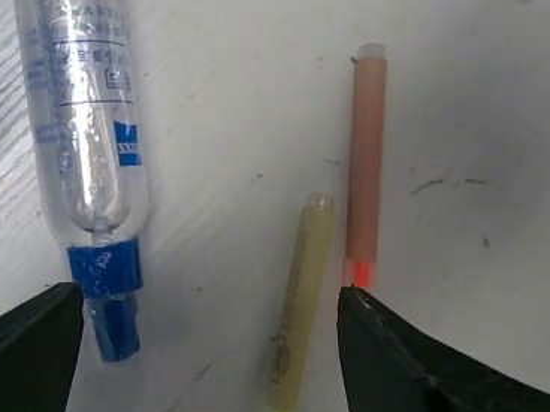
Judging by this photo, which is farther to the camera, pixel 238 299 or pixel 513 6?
pixel 513 6

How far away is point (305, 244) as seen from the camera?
21.9cm

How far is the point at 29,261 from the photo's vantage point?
0.191m

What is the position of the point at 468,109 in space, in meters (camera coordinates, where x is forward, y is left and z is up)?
(0.245, -0.078, 0.039)

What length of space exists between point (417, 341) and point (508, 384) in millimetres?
20

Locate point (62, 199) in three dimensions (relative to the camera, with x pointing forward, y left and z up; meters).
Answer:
(0.174, 0.065, 0.002)

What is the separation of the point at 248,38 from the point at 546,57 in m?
0.130

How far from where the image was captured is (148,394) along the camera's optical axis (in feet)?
0.670

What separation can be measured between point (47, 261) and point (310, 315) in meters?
0.097

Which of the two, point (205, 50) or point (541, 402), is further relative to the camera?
point (205, 50)

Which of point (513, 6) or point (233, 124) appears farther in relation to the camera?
point (513, 6)

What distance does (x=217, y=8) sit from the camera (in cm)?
21.1

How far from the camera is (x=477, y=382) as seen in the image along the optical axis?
3.40 inches

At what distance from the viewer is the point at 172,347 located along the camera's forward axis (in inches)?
8.13

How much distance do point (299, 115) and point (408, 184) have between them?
52 millimetres

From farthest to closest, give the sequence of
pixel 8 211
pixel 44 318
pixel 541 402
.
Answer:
1. pixel 8 211
2. pixel 44 318
3. pixel 541 402

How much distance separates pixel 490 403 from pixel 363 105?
160mm

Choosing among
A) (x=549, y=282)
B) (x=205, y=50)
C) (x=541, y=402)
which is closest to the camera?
(x=541, y=402)

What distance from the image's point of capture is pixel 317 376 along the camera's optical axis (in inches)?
8.86

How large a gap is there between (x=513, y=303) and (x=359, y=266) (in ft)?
0.252

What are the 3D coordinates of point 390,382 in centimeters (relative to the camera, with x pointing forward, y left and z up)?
(9.9, -1.9, -3.0)

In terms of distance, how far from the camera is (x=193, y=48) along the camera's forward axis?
20.8 cm

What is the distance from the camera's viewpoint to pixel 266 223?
21.8 centimetres
